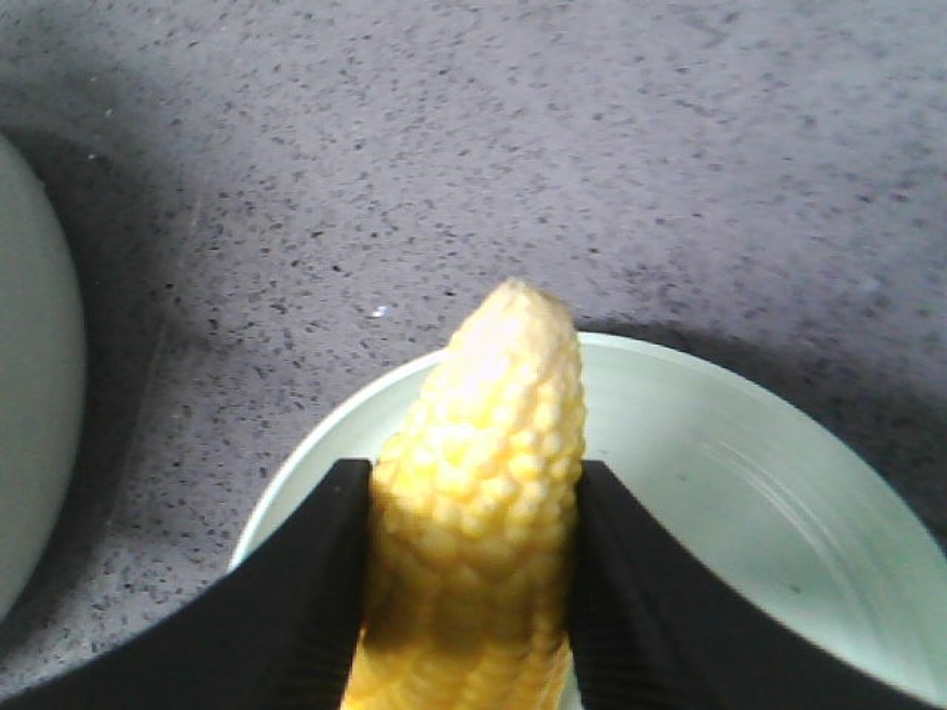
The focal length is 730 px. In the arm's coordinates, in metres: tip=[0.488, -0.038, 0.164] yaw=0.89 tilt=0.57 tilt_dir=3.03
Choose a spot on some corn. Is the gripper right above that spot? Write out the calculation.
Corn: pixel (471, 524)
Going straight down, the gripper lands at: (473, 514)
Gap right in the image ≈ 0.007 m
Gap up in the image ≈ 0.001 m
Image right, in the arm's axes = (cos(yaw), sin(yaw)) = (cos(0.89), sin(0.89)) = (0.629, 0.777)
Image up, in the arm's axes = (-sin(yaw), cos(yaw)) = (-0.777, 0.629)
Move = gap right · image right + gap up · image up = 0.007 · (0.629, 0.777) + 0.001 · (-0.777, 0.629) = (0.004, 0.006) m
Goal = tip + move = (0.488, -0.038) + (0.004, 0.006) = (0.492, -0.032) m
Distance to move = √(0.004² + 0.006²) = 0.007 m
Lined up (within 0.02 m)? 0.007 < 0.02, so yes
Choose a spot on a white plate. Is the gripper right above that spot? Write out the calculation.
White plate: pixel (40, 311)
Going straight down, the gripper lands at: (473, 514)
Gap right in the image ≈ -0.159 m
Gap up in the image ≈ 0.045 m
Image right, in the arm's axes = (cos(yaw), sin(yaw)) = (cos(0.89), sin(0.89)) = (0.629, 0.777)
Image up, in the arm's axes = (-sin(yaw), cos(yaw)) = (-0.777, 0.629)
Move = gap right · image right + gap up · image up = -0.159 · (0.629, 0.777) + 0.045 · (-0.777, 0.629) = (-0.135, -0.095) m
Goal = tip + move = (0.488, -0.038) + (-0.135, -0.095) = (0.353, -0.133) m
Distance to move = √((-0.135)² + (-0.095)²) = 0.165 m
Lined up (within 0.02 m)? 0.165 ≥ 0.02, so no
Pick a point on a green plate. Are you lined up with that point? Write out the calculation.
Green plate: pixel (755, 487)
Going straight down, the gripper lands at: (473, 514)
Gap right in the image ≈ 0.048 m
Gap up in the image ≈ 0.000 m
Image right, in the arm's axes = (cos(yaw), sin(yaw)) = (cos(0.89), sin(0.89)) = (0.629, 0.777)
Image up, in the arm's axes = (-sin(yaw), cos(yaw)) = (-0.777, 0.629)
Move = gap right · image right + gap up · image up = 0.048 · (0.629, 0.777) + 0.000 · (-0.777, 0.629) = (0.030, 0.037) m
Goal = tip + move = (0.488, -0.038) + (0.030, 0.037) = (0.518, -0.001) m
Distance to move = √(0.030² + 0.037²) = 0.048 m
Lined up (within 0.02 m)? 0.048 ≥ 0.02, so no
